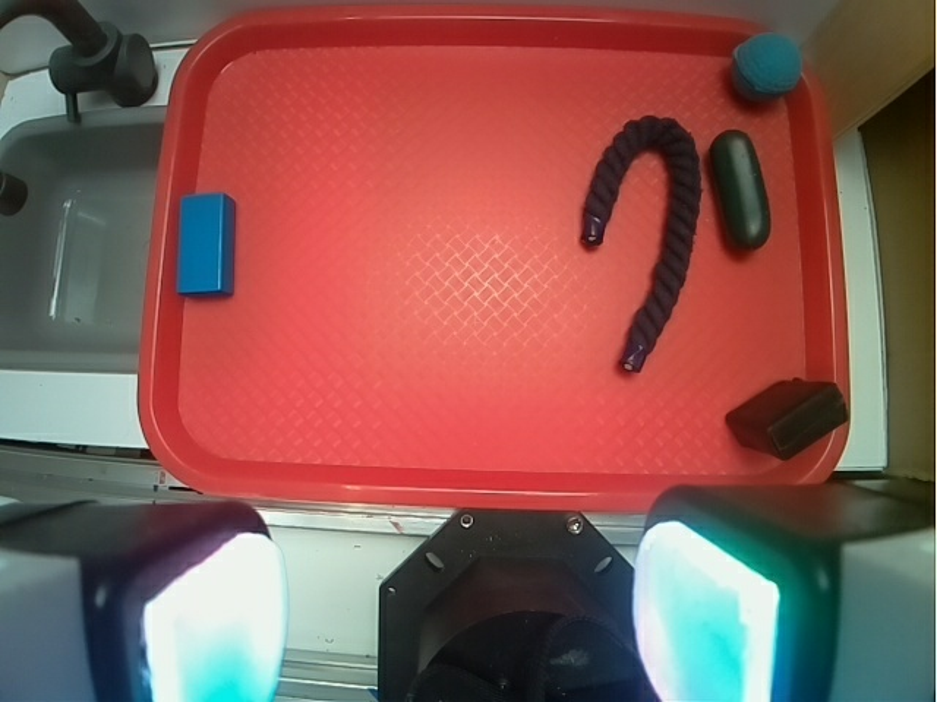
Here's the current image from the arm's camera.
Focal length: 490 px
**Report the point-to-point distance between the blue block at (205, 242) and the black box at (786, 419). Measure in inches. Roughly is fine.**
13

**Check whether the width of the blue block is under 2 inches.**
Yes.

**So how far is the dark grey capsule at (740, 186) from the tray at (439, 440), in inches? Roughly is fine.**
9

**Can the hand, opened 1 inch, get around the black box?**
No.

